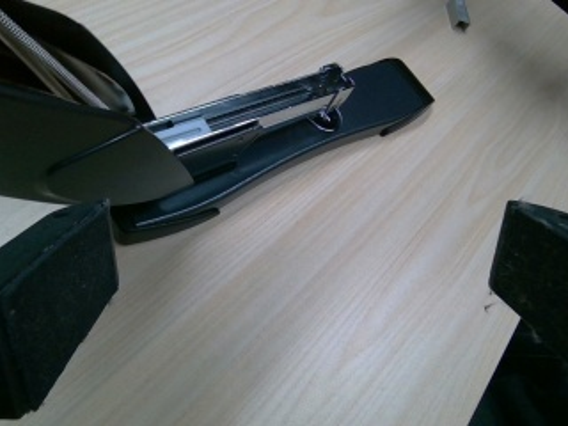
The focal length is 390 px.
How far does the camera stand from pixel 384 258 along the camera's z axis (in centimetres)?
22.0

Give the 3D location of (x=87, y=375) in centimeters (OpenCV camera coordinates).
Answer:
(-7.9, 6.5, 15.2)

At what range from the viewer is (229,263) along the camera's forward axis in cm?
19.0

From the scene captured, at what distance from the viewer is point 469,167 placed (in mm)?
276

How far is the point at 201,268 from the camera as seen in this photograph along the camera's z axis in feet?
0.607

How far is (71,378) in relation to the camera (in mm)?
150

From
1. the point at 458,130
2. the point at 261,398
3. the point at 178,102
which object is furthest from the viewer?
the point at 458,130

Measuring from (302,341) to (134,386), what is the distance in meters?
0.077

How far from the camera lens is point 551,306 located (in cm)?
7.8

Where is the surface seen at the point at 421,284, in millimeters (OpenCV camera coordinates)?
(78, 41, 220)

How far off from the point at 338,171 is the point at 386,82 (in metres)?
0.079

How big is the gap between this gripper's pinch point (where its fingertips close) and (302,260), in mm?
93

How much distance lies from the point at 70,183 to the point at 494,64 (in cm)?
36.5

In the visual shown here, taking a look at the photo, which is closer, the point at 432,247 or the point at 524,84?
the point at 432,247

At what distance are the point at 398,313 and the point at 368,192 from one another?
0.241 ft

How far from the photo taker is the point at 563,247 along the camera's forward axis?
0.242ft

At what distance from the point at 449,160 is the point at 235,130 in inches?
6.69

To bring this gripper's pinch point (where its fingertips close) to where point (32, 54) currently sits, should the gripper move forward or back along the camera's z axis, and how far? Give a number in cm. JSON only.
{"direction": "back", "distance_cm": 2.0}

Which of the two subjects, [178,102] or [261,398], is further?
[178,102]

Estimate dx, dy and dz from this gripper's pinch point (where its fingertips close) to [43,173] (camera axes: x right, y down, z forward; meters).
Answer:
(-0.075, -0.018, -0.009)

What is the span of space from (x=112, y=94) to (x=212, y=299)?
98 mm

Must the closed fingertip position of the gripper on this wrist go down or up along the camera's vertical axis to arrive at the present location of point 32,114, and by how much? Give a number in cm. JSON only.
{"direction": "up", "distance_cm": 2.9}

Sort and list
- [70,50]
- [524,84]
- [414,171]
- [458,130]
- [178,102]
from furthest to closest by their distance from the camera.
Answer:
[524,84] > [458,130] > [414,171] > [178,102] > [70,50]

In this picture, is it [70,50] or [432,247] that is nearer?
[70,50]

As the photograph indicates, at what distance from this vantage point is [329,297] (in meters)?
0.199

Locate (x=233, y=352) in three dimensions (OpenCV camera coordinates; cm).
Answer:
(-2.3, 6.3, 17.3)

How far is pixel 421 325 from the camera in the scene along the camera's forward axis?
0.208 m
